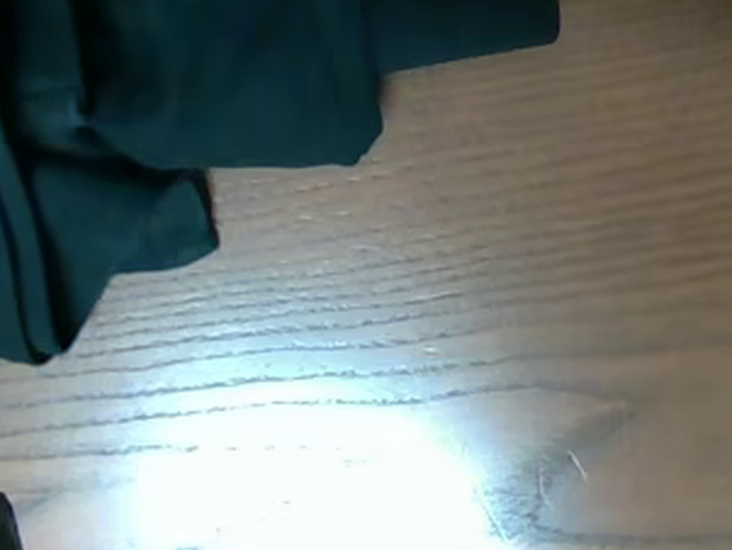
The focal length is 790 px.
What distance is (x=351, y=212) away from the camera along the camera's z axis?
248 millimetres

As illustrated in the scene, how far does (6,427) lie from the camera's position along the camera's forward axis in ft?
0.87

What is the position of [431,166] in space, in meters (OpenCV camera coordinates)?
(0.021, -0.034, 0.244)

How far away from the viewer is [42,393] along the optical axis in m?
0.26

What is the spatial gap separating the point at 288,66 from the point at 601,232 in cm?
11.0

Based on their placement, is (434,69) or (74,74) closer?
(74,74)

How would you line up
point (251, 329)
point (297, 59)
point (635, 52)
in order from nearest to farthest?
point (297, 59) < point (635, 52) < point (251, 329)

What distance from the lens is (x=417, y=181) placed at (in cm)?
24.5

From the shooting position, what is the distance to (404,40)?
216 mm

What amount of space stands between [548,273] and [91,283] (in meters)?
0.14

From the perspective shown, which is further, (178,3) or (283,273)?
(283,273)

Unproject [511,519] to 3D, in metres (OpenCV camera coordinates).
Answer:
(0.049, 0.082, 0.264)

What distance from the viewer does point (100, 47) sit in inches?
8.56

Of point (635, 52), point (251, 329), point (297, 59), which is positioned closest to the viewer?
point (297, 59)

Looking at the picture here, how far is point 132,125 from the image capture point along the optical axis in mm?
211

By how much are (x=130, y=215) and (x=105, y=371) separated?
0.183 feet

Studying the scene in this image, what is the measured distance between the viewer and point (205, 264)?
0.25 m

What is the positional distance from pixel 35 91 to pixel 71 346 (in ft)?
0.27

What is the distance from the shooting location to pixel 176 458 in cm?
26.5

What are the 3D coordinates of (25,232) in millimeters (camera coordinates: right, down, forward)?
(-97, -12, 230)

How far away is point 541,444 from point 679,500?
0.05 meters

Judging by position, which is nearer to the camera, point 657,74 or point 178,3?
point 178,3

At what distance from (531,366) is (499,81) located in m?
0.09
